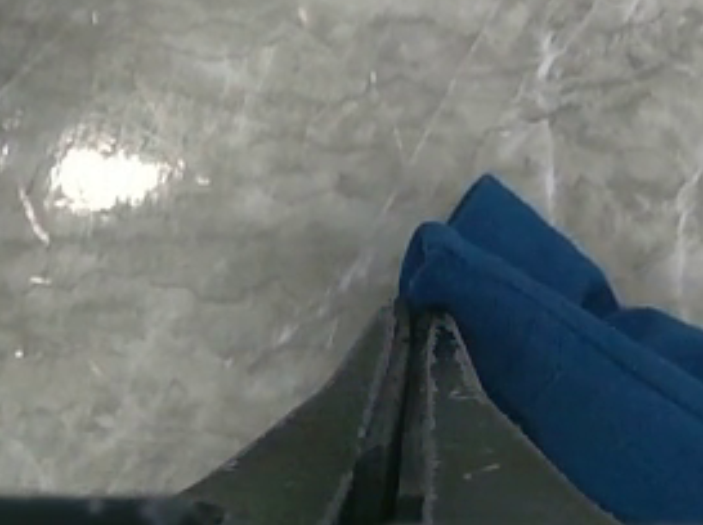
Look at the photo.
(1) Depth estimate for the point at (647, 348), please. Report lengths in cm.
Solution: approx. 22.3cm
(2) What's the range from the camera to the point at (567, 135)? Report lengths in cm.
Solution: approx. 22.7cm
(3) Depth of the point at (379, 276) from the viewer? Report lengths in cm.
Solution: approx. 22.2cm
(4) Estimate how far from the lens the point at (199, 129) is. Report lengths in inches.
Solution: approx. 8.5in
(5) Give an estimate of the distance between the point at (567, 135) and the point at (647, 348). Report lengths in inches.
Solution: approx. 2.0in
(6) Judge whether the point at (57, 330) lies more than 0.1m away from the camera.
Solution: yep
